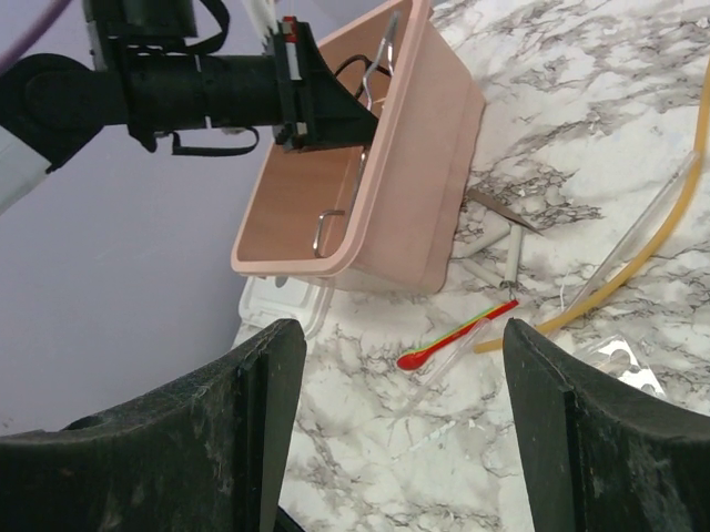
What is the current distance between the fingertips and the long tan rubber tube at (705,110) (cm)? A rough figure will do.
=> 35 centimetres.
